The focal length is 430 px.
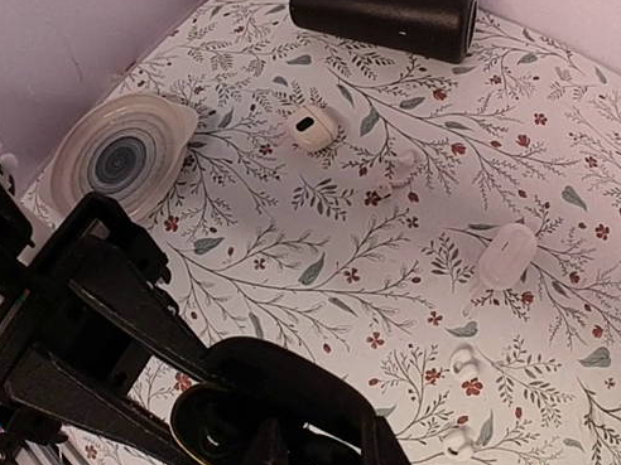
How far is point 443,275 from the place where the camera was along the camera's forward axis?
37.0 cm

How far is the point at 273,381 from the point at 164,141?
0.419m

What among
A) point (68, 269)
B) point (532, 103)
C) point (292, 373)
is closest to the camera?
point (292, 373)

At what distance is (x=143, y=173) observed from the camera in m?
0.455

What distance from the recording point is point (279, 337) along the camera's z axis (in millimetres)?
373

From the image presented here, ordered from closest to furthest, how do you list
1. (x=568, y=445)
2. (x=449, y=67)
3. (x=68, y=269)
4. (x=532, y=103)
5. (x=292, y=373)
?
(x=292, y=373), (x=68, y=269), (x=568, y=445), (x=532, y=103), (x=449, y=67)

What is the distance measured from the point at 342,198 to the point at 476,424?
0.793ft

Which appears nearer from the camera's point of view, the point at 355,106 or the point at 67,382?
the point at 67,382

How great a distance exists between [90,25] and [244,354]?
605mm

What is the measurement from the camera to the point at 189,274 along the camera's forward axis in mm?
409

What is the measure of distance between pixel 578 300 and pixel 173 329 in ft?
1.170

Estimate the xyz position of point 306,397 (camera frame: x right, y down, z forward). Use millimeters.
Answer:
(-1, 40, 99)

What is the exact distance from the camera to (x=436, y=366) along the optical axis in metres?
0.340

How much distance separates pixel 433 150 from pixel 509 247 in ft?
0.430

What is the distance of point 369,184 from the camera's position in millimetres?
416

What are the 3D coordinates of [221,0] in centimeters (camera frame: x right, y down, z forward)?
(-13.7, -35.0, 57.7)

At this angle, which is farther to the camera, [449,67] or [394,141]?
[449,67]

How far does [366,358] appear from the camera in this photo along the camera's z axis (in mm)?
353

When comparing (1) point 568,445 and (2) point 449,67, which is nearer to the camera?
(1) point 568,445

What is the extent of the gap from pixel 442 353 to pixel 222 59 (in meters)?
0.435

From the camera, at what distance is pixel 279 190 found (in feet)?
1.409

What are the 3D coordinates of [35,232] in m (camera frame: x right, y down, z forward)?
(-0.107, 0.001, 0.145)

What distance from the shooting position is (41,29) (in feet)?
1.488
